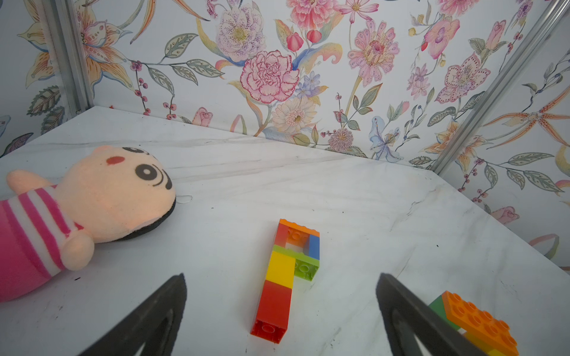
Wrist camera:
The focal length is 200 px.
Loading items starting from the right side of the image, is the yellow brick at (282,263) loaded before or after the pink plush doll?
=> before
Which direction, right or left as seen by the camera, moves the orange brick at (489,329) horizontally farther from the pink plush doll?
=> right
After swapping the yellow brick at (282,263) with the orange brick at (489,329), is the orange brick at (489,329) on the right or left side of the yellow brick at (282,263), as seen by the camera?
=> left
